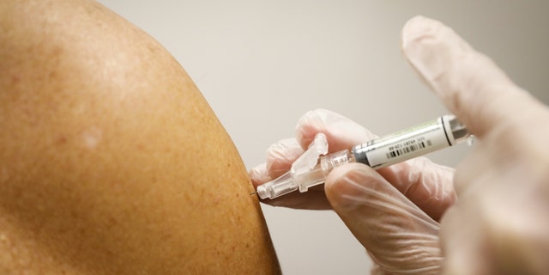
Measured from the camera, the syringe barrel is 217 mm away.
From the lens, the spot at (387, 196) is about 228 mm away.
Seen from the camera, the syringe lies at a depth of 228 mm.
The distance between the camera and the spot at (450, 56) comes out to 208 mm.
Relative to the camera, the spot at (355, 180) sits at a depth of 220 mm.
